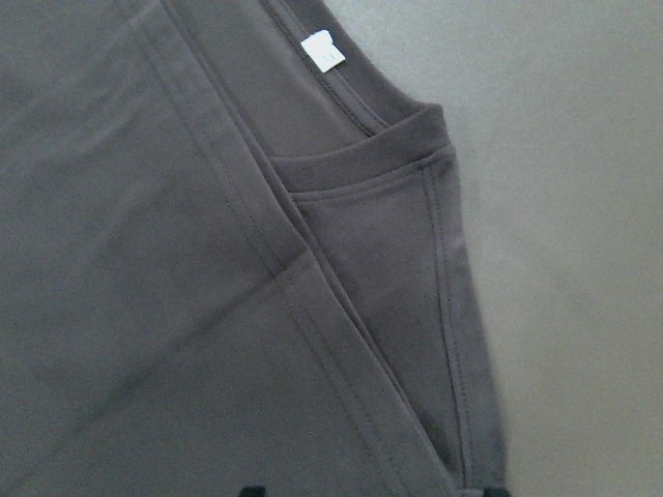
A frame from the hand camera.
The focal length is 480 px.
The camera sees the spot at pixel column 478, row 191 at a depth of 19.6 centimetres.
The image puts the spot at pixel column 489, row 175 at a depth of 19.6 centimetres.
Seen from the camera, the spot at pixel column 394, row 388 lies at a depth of 18.8 centimetres.
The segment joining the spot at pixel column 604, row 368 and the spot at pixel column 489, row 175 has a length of 8.5 centimetres.
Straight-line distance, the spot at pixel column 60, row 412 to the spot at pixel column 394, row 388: 14.9 centimetres.
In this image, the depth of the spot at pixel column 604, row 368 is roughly 17.7 centimetres.
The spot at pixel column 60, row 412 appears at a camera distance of 21.4 centimetres.
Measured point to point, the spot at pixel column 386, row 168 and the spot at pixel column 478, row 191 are 3.9 centimetres apart.
